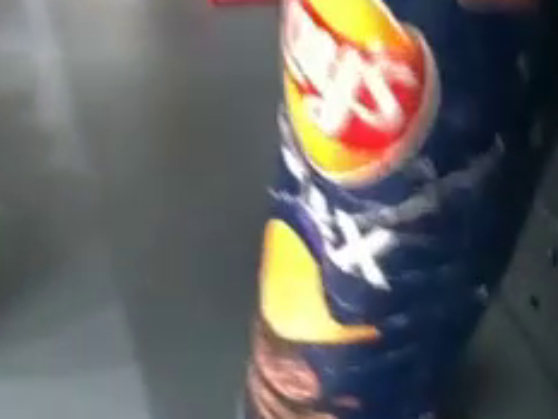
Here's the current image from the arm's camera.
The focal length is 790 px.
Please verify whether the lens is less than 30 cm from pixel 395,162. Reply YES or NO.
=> YES.
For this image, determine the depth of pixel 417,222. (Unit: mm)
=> Maybe 173 mm.
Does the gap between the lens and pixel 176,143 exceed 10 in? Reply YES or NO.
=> YES.
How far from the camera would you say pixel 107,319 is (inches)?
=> Maybe 12.6 in.
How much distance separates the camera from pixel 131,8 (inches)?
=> Roughly 19.7 in from the viewpoint.
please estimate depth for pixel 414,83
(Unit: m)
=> I'd estimate 0.151 m.
